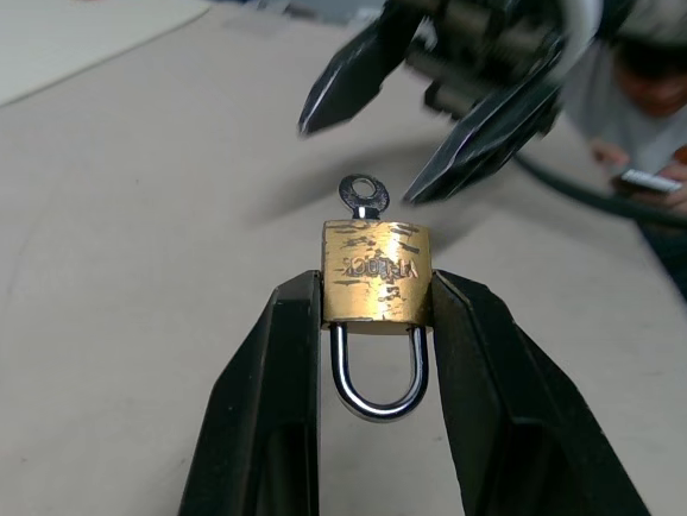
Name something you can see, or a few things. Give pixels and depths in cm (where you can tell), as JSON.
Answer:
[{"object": "person", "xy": [654, 67]}, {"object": "key", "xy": [364, 194], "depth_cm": 12.2}, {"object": "silvery shackle", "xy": [378, 373]}, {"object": "brass padlock", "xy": [376, 274], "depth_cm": 10.0}]

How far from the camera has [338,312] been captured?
0.097m

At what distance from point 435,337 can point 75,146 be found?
22.0cm

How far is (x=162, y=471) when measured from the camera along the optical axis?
0.389 feet

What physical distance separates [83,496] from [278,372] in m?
0.080

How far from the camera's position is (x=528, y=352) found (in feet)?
0.233

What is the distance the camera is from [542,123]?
182 mm

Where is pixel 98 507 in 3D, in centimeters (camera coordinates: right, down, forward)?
(-5.9, 6.0, 10.9)

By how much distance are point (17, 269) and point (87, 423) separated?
0.073 m

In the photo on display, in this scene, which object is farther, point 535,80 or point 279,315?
point 535,80

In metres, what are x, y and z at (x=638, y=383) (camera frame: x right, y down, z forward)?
(0.109, 0.047, 0.174)

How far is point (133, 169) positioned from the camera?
227 mm

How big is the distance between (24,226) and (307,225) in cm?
11.5

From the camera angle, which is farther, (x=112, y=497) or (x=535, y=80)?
(x=535, y=80)

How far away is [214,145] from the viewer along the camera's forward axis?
0.261 meters

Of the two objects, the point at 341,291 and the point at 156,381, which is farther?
the point at 156,381

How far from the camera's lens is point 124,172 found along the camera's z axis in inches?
8.79

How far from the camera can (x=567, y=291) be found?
0.695ft
